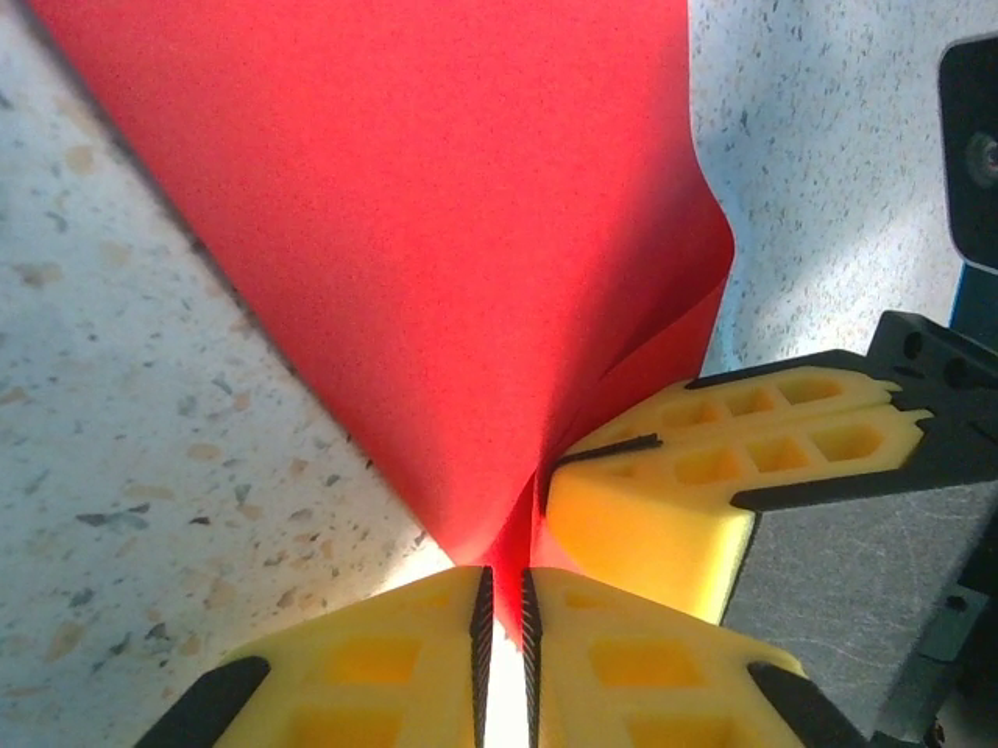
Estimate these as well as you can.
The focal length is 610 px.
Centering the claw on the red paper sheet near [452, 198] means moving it 0.8 cm to the left and 5.5 cm up.
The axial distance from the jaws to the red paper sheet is 2.2 cm.
